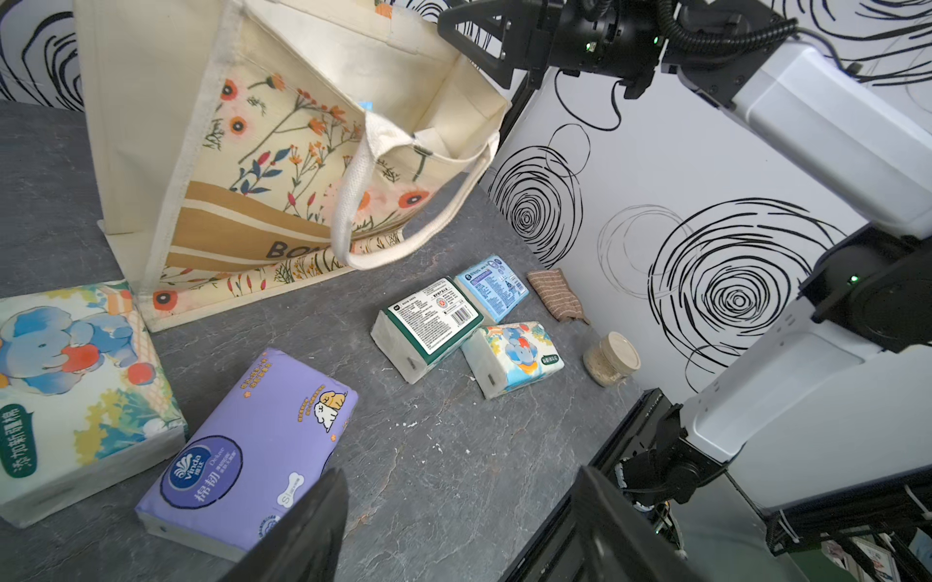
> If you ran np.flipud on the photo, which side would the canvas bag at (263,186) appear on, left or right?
left
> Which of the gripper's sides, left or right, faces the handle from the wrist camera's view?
left
